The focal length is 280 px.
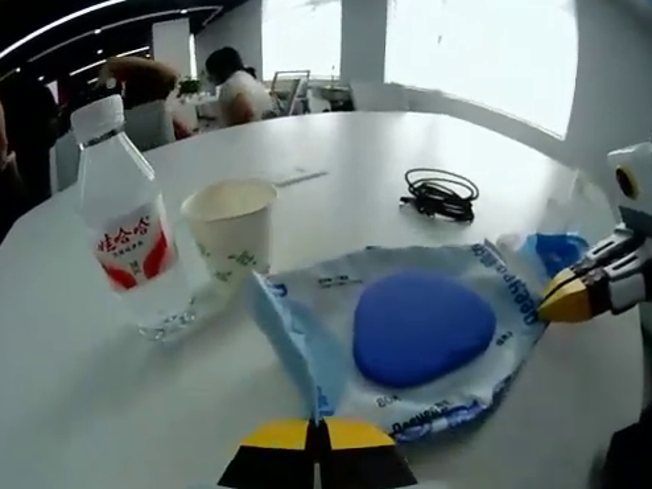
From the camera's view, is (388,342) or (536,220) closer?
(388,342)

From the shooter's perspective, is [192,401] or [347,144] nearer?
[192,401]

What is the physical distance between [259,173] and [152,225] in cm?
32.6

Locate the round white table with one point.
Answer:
[53,401]

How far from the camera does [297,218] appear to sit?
13.07 inches

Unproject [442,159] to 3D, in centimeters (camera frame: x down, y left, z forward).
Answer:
(-17.6, -22.8, 50.5)

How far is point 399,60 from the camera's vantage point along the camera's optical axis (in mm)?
2382

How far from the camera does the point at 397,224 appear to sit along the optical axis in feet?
1.039

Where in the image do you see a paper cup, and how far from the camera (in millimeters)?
[232, 226], 184 millimeters

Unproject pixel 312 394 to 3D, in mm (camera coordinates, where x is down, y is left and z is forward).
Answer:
(69, 7, 116)

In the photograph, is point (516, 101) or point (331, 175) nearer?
point (331, 175)

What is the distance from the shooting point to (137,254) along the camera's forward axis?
0.143m

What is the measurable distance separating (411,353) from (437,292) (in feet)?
0.165

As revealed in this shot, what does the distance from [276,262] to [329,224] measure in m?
0.082

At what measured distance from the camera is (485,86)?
1818 mm

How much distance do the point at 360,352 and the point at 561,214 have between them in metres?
0.470

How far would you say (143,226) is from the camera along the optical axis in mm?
142

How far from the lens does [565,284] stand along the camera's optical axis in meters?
0.157

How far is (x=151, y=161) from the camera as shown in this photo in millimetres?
640
